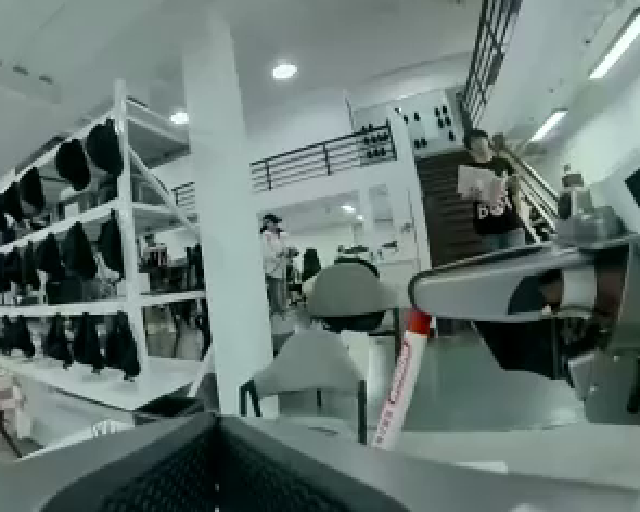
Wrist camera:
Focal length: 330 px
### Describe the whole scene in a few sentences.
A robotic gripper on the right holds a white stick with a red end, and a dark textured surface fills the bottom edge. White shelving with rows of dark items stands on the left beside a white pillar, and gray chairs sit near the middle. In the background, one person stands near the pillar and another, in a dark top, holds something pale near a staircase.

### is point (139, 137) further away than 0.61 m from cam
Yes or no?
yes

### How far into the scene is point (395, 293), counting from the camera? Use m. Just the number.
1.76

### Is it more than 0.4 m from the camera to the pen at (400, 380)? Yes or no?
no

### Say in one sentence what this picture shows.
A bright indoor space with shelves of dark hanging items, gray chairs, two standing people, and a gripper holding a white and red marker-like stick.

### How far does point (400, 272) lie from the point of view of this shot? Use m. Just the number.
3.24

